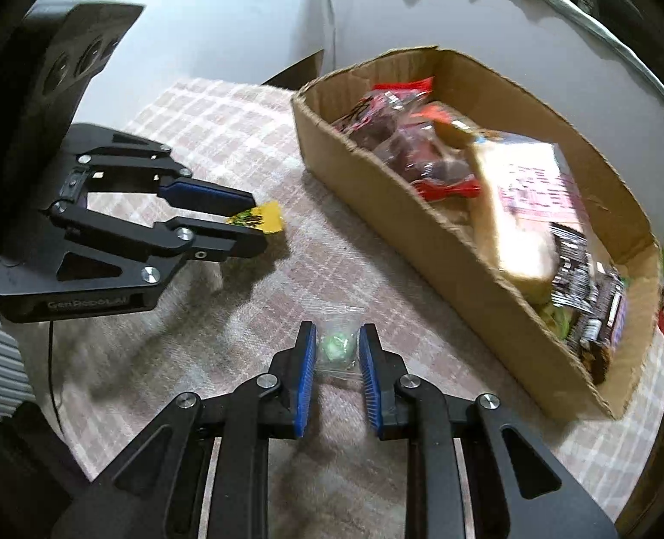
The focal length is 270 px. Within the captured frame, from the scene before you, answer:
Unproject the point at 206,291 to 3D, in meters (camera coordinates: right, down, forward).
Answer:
(-0.076, 0.013, 0.147)

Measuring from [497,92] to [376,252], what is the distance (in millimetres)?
178

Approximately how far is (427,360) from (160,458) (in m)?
0.124

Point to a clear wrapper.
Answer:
(336, 346)

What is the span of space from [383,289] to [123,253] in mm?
126

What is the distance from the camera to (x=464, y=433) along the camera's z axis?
63mm

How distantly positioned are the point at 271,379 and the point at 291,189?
12.8 centimetres

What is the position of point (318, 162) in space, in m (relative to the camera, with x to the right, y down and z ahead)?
(-0.008, -0.062, 0.146)

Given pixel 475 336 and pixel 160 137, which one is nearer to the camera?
pixel 475 336

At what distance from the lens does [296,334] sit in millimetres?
135

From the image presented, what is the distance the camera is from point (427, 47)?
0.464 ft

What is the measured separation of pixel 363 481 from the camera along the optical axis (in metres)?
0.103

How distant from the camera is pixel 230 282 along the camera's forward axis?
14.8cm

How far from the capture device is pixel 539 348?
0.081 m

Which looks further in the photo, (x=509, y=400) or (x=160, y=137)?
(x=160, y=137)

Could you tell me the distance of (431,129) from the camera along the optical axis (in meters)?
0.129

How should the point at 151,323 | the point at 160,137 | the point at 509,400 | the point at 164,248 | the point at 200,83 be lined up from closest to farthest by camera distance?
the point at 164,248, the point at 509,400, the point at 151,323, the point at 160,137, the point at 200,83

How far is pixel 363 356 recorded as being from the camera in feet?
0.333
